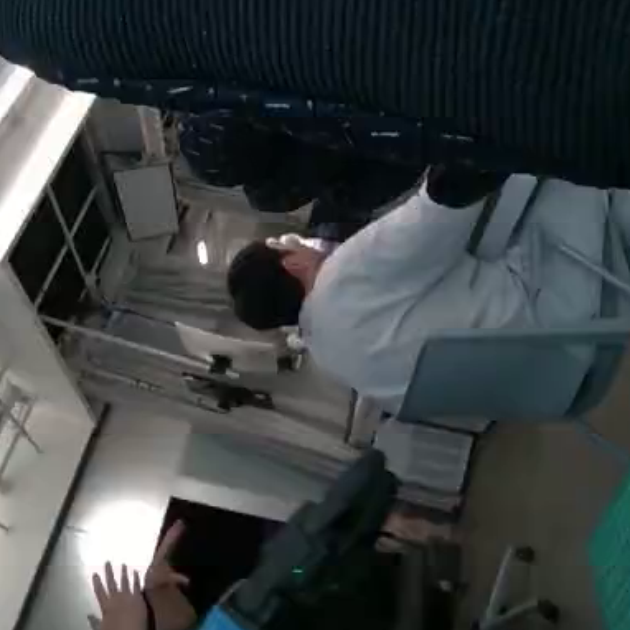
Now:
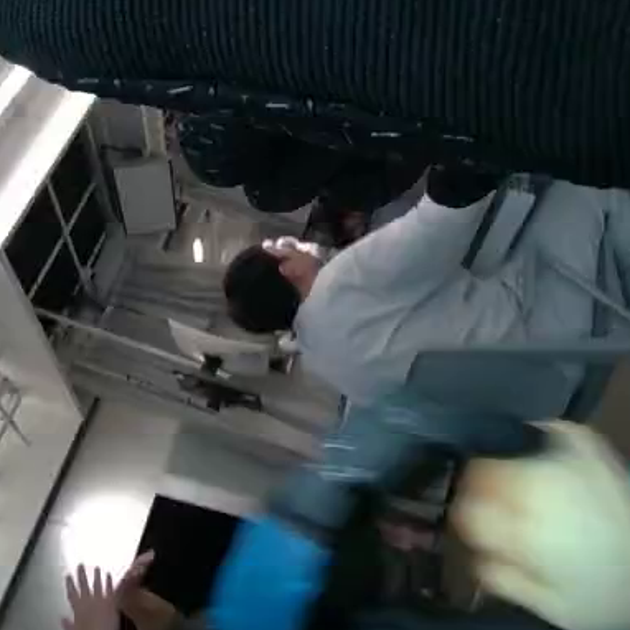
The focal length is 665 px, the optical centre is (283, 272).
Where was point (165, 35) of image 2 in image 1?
moved
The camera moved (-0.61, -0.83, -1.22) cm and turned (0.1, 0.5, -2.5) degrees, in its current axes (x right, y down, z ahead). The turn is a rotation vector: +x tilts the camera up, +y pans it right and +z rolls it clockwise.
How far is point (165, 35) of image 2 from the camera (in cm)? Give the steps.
In image 1: it moved, so can't triangulate
Depth ≈ 9.7 cm
